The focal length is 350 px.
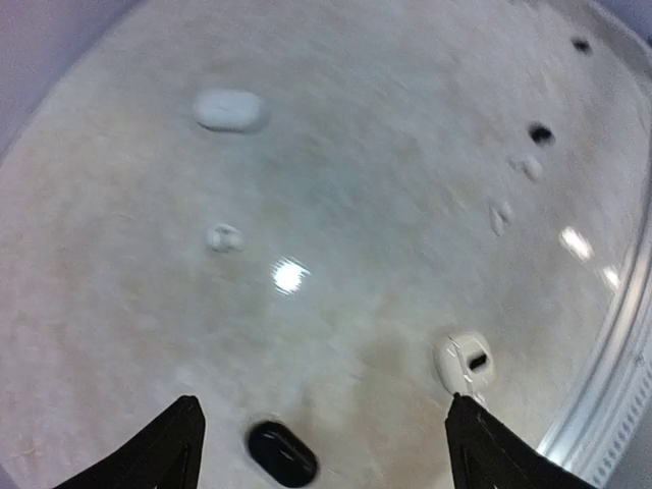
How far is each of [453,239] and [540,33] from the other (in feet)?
1.12

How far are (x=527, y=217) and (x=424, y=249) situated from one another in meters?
0.11

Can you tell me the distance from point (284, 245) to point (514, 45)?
37.5 cm

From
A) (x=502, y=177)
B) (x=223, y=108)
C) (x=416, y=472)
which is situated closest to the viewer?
(x=416, y=472)

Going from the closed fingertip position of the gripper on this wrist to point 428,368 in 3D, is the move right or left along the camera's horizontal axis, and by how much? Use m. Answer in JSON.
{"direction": "right", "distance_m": 0.088}

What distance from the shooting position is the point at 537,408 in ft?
0.83

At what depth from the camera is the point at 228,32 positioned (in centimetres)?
35.2

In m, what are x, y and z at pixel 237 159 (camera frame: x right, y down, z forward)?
(-0.080, -0.075, 0.313)

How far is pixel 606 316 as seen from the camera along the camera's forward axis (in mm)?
270

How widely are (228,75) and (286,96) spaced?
7.3 cm

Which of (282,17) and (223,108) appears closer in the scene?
(223,108)

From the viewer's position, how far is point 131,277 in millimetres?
291

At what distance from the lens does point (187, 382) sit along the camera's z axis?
26.9cm

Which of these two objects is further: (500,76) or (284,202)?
(500,76)

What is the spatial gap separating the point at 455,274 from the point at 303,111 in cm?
20.9

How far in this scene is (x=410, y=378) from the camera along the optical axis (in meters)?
0.27

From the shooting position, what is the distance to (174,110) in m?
0.33

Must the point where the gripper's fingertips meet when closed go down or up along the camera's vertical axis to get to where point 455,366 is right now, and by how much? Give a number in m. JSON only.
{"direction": "down", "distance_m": 0.056}

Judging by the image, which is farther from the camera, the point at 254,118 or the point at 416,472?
the point at 254,118

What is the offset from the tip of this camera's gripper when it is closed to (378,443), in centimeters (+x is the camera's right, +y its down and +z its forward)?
(4.6, 11.9, 16.2)

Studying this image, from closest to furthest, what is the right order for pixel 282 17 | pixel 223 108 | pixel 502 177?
1. pixel 502 177
2. pixel 223 108
3. pixel 282 17

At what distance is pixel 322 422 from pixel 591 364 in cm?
27.2

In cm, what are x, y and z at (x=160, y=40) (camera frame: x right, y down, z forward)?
(-20.6, -25.2, 35.5)

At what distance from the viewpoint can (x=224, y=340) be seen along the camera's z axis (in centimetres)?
27.7

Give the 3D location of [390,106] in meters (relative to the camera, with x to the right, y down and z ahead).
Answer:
(0.067, -0.132, 0.323)

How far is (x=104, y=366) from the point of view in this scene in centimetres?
27.2

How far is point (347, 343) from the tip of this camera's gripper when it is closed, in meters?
0.19
